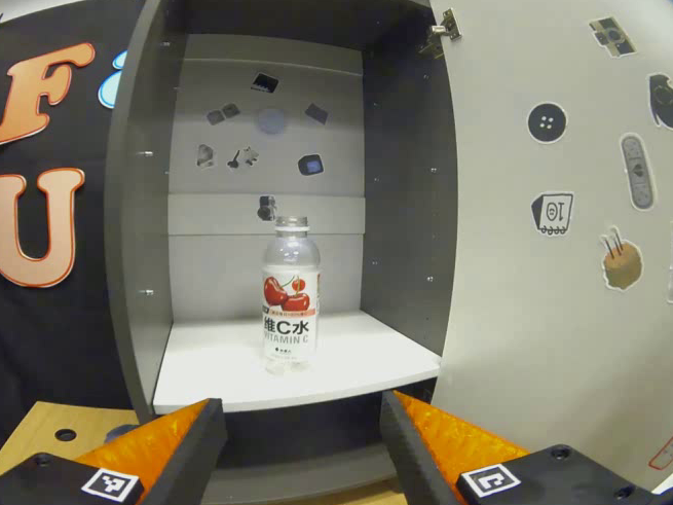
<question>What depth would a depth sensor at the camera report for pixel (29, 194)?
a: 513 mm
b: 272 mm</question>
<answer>a</answer>
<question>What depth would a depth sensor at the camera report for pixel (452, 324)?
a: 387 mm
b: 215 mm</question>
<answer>a</answer>
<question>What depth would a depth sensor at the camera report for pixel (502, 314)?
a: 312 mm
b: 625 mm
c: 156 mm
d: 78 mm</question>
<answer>a</answer>
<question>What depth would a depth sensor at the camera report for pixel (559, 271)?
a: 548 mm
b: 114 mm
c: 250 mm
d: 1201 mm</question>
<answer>c</answer>
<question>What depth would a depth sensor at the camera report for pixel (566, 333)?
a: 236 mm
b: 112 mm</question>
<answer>a</answer>
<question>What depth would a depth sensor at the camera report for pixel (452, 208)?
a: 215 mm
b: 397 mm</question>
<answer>b</answer>
